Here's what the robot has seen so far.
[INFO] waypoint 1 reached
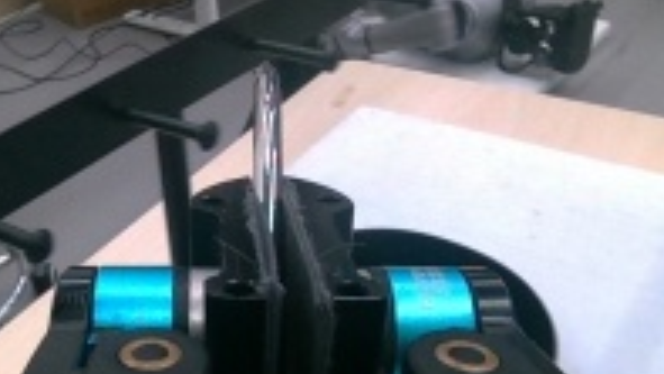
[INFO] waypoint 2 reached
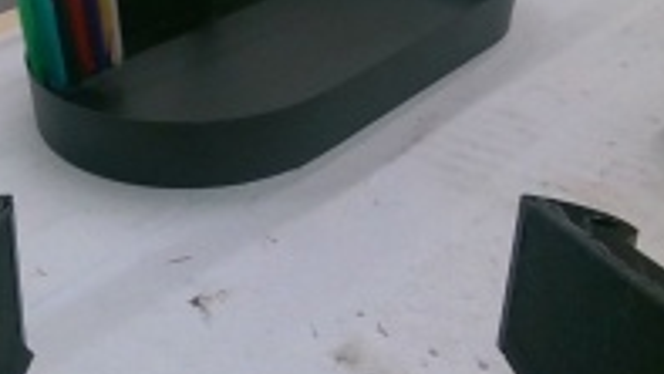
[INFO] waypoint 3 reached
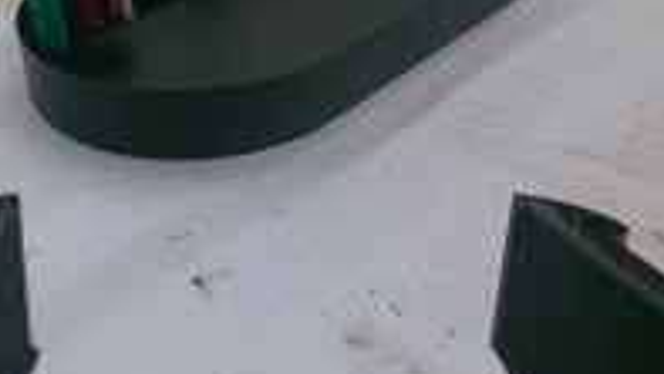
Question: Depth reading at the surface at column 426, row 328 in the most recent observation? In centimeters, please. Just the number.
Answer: 21.1

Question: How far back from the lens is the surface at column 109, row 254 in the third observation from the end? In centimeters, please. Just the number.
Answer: 47.7

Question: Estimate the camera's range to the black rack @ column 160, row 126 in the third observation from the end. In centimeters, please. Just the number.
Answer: 22.5

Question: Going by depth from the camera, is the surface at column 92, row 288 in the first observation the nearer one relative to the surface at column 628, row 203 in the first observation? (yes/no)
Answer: yes

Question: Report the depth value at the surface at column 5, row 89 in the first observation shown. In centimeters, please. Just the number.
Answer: 206.9

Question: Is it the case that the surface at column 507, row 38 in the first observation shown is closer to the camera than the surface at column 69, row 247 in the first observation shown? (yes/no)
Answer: no

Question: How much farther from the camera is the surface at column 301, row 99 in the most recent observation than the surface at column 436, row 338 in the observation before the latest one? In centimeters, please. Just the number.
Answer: 4.7

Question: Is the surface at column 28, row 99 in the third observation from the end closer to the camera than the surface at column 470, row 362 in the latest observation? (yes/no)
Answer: no

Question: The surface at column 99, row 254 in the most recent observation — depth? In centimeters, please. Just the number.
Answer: 22.6

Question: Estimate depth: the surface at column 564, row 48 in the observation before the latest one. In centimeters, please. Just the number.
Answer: 41.1

